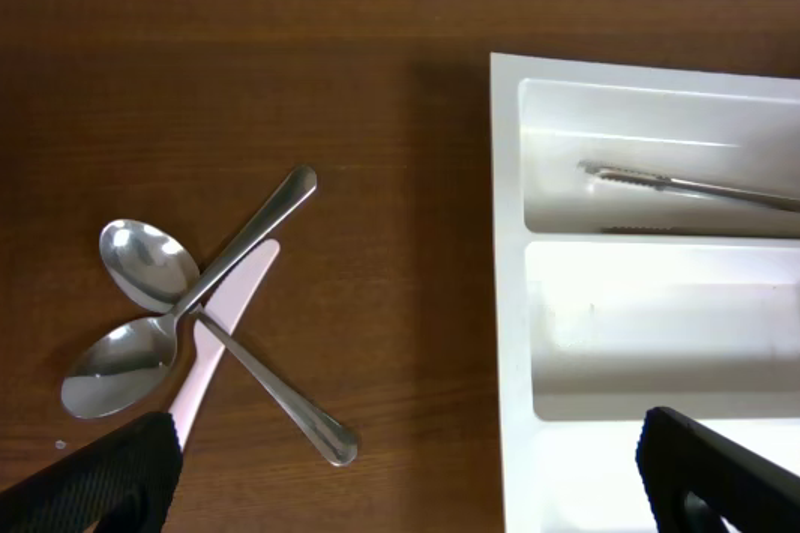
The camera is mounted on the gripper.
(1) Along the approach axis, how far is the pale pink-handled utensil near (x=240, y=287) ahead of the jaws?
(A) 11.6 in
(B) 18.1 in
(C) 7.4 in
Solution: (C)
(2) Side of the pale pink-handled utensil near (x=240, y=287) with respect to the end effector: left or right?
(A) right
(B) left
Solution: (B)
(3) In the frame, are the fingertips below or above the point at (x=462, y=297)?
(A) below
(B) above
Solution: (A)
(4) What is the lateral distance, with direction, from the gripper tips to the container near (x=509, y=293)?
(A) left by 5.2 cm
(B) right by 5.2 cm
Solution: (B)
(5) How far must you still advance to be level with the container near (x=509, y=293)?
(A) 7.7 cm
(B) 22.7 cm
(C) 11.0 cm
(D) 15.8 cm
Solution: (D)
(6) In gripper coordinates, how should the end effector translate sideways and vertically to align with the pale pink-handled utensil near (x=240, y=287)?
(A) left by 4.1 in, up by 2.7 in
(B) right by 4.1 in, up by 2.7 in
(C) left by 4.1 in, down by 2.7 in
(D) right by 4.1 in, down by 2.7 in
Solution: (C)
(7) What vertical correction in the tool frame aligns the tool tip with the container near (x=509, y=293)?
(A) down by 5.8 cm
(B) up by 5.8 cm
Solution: (A)
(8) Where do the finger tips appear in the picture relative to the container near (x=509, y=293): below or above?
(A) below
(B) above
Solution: (A)
